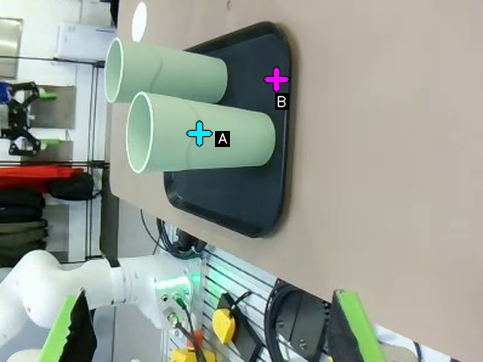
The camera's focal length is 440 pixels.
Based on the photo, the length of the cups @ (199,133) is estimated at 17.4 centimetres.
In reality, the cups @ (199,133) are 7.5 centimetres wide.
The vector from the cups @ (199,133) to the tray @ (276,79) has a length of 12.5 centimetres.
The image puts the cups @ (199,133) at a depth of 45.7 centimetres.
